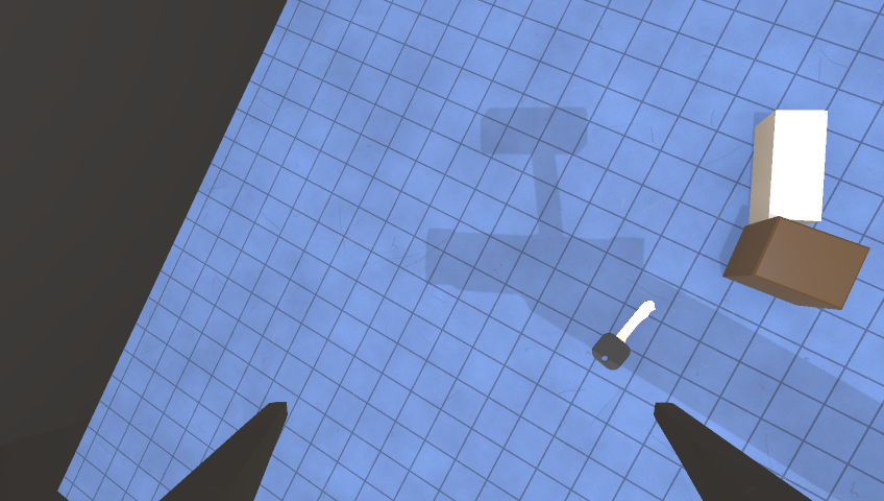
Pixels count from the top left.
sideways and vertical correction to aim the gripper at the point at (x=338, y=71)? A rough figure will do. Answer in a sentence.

Relative to where the gripper currently aims, the point at (x=338, y=71) lies 9 cm left and 11 cm up.

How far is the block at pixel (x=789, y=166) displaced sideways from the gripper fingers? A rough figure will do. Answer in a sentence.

Centering the tool tip on the block at pixel (x=789, y=166) calls for a sideways translation of 20 cm right.

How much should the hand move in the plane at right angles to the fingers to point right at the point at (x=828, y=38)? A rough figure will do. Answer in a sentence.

Aiming the tool tip at the point at (x=828, y=38) without moving forward requires 24 cm right and 12 cm up.

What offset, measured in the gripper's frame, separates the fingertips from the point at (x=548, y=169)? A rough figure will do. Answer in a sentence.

The hand-frame displacement from the fingertips to the point at (x=548, y=169) is 7 cm right, 4 cm up and 24 cm forward.

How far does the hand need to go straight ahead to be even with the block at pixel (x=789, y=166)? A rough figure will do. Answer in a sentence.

Along where the gripper points, the separation between its tips and the block at pixel (x=789, y=166) is 17 cm.

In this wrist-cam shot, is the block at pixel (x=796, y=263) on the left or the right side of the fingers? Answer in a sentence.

The lateral correction needed for the block at pixel (x=796, y=263) is to the right.

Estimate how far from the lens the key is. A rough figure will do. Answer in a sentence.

In this image, the depth of the key is roughly 34 cm.

